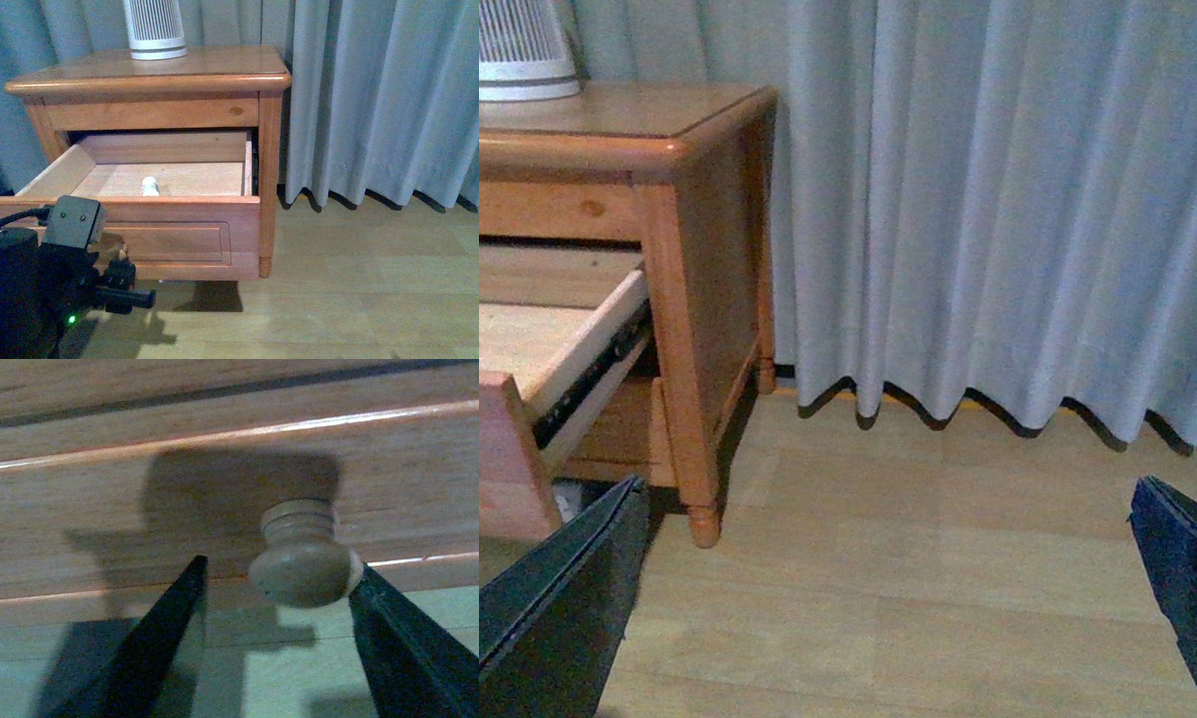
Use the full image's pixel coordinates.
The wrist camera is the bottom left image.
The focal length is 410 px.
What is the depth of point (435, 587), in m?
0.130
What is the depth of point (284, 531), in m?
0.084
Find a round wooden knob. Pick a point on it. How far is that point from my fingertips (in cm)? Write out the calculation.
Where the fingertips would meet: pixel (272, 572), depth ≈ 10.2 cm
Round wooden knob: pixel (304, 562), depth ≈ 7.9 cm
Ahead = object depth - fingertip depth = 7.9 - 10.2 = -2.3 cm
Right of the fingertips ≈ 0.4 cm
Down from the fingertips ≈ -0.7 cm
Total distance = √(ahead² + right² + down²) = √((-2.3)² + 0.4² + (-0.7)²) = 2.4 cm
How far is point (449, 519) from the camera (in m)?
0.096
